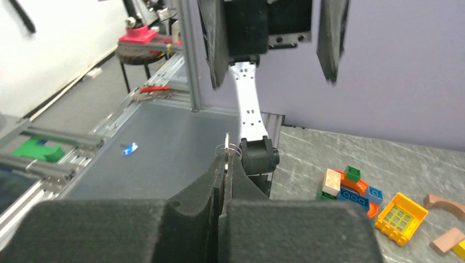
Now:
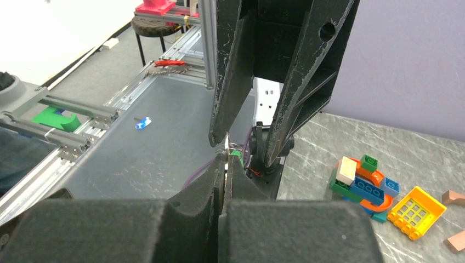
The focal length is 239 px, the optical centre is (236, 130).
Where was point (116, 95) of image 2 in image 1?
[101, 123]
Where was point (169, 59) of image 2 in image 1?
[154, 85]
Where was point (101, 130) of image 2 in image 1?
[86, 158]
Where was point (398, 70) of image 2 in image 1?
[370, 85]
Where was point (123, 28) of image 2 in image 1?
[106, 57]
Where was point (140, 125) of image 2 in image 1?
[126, 151]
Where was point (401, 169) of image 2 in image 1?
[383, 177]
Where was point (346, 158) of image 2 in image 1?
[330, 170]
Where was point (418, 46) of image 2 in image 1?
[385, 62]
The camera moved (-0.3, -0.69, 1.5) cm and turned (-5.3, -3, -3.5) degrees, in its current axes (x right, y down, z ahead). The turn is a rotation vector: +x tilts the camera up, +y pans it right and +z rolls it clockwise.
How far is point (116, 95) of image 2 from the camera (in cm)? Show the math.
Match in image 1: (101, 123)
Lens distortion: small
With the camera's turn undone = (101, 123) rotated by (5.3, 3, 3.5) degrees = (117, 94)
Disparity in x = 117 − 116 = 1 px, too small to triangulate
Depth by eye ≈ 78.6 cm
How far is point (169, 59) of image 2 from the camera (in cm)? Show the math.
Match in image 1: (154, 85)
Lens distortion: small
With the camera's turn undone = (154, 85) rotated by (5.3, 3, 3.5) degrees = (170, 58)
Disparity in x = 170 − 169 = 1 px, too small to triangulate
Depth by eye ≈ 94.4 cm
